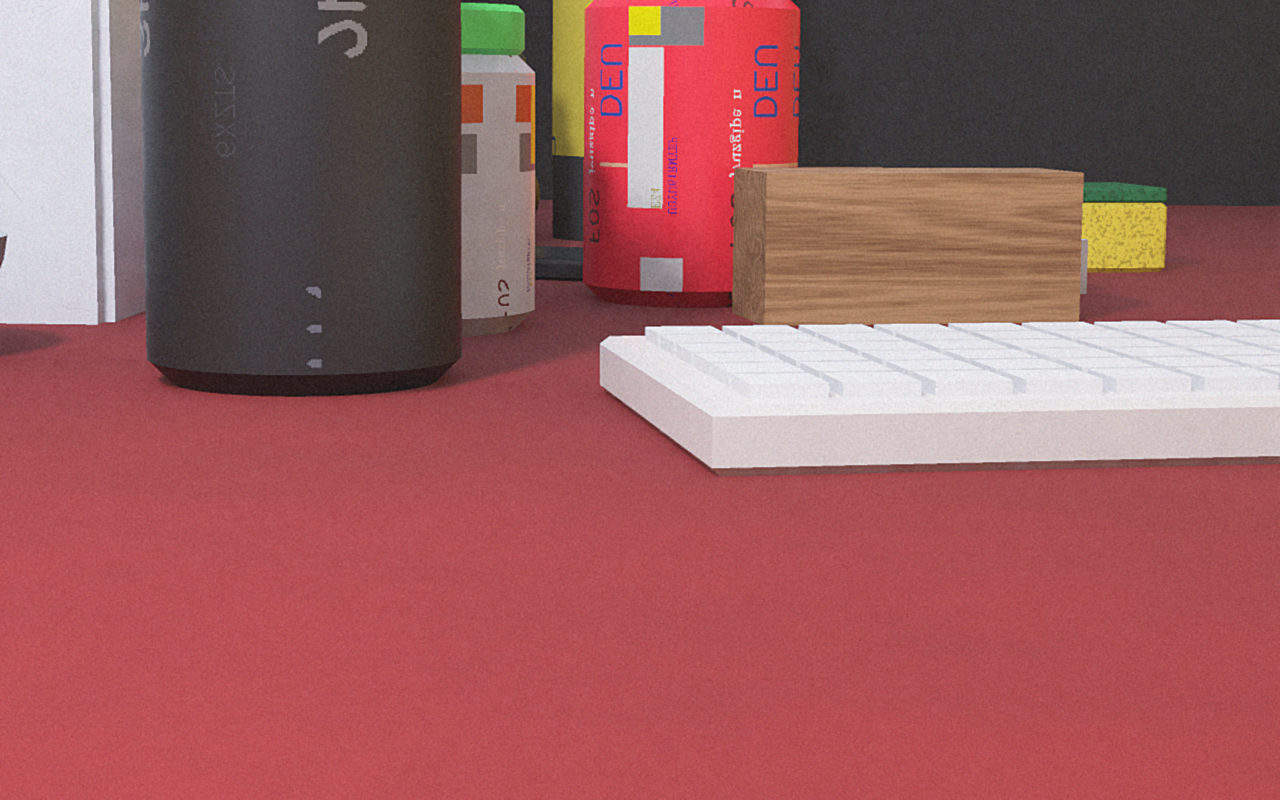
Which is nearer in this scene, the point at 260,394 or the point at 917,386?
the point at 917,386

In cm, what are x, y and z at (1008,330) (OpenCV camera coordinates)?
(8.9, -1.7, 58.4)

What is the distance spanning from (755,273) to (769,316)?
0.70 inches

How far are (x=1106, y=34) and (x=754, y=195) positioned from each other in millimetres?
809

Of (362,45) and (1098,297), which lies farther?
(1098,297)

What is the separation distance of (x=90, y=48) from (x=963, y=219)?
275 mm

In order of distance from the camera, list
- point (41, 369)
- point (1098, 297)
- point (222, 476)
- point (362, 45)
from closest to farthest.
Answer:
point (222, 476) < point (362, 45) < point (41, 369) < point (1098, 297)

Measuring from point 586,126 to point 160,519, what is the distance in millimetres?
430

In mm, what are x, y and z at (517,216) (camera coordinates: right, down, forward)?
(-37, -55, 722)

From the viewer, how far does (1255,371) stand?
1.650 ft

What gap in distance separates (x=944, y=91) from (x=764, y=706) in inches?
49.53

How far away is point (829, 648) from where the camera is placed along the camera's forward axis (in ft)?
1.074

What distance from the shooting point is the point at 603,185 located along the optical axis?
2.684 ft

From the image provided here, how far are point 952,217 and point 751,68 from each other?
0.090 m

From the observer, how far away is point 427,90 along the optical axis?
1.911ft

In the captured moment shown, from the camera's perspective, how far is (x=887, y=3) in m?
1.514

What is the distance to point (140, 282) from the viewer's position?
0.784m

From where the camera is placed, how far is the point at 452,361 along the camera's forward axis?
0.602 metres

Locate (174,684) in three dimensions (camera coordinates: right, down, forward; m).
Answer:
(-0.059, 0.036, 0.305)

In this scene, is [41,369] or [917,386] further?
[41,369]

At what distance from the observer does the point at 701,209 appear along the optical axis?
80.4 cm

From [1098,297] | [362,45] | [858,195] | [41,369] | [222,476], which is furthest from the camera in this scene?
[1098,297]

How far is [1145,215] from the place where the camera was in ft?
3.213
